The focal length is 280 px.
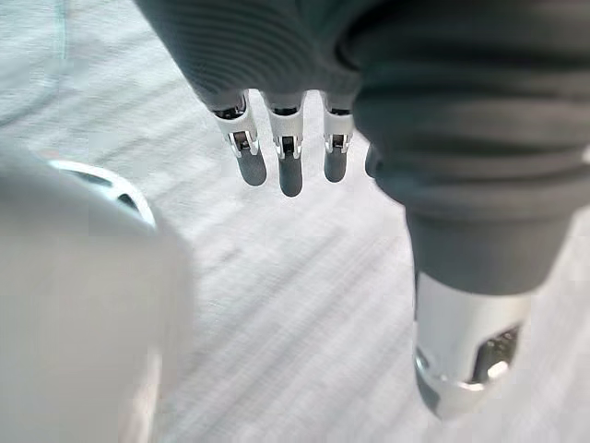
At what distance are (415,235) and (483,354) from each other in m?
0.030

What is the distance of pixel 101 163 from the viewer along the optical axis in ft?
1.594

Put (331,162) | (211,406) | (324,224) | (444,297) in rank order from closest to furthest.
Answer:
(444,297)
(331,162)
(211,406)
(324,224)

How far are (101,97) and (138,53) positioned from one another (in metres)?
0.115

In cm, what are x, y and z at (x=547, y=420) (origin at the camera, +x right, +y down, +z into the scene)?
(75.3, 59.0, 84.6)

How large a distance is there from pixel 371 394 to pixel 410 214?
0.684 meters

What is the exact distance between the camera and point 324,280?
2.017ft

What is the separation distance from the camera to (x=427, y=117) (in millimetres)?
48

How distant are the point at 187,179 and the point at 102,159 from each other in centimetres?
14.0

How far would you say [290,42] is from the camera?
0.056 meters

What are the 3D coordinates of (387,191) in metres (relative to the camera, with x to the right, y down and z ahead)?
(0.019, -0.008, 0.062)

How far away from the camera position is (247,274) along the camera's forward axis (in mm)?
554

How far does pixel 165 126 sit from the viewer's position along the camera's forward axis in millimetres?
534

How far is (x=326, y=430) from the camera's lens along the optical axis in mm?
571

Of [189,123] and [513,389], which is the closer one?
[189,123]

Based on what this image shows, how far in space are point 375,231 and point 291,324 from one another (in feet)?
0.983

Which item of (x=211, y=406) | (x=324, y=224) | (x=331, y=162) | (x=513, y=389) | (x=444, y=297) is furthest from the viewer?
(x=513, y=389)

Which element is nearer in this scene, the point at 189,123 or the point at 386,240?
the point at 189,123

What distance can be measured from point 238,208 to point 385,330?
0.442m

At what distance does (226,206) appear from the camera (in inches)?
21.92

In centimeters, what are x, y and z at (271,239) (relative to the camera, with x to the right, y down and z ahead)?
(-6.7, 2.1, 58.2)

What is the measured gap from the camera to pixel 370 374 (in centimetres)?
62.7
